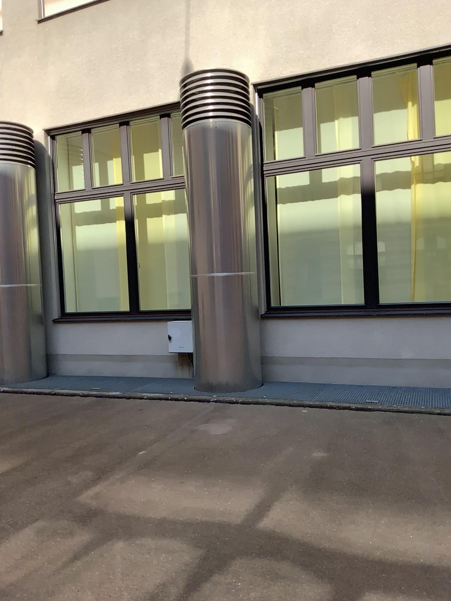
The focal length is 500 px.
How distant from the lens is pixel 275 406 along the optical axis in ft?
16.1

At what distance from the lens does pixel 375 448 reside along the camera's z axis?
144 inches

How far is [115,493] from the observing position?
10.4ft

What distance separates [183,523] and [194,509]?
0.55 feet

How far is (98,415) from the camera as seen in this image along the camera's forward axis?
490 cm

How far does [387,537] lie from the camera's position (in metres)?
2.50

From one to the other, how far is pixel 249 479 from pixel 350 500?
0.68 metres

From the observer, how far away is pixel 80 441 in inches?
165

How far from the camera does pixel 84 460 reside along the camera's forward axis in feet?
12.3

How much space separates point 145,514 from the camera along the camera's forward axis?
9.41ft

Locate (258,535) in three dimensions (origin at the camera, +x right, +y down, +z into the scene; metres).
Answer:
(0.16, 1.22, 2.58)

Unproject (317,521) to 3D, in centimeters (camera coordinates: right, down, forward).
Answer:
(49, 120, 269)

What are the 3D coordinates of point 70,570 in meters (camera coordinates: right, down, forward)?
(-0.73, 1.28, 2.35)

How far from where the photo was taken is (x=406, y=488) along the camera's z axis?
119 inches
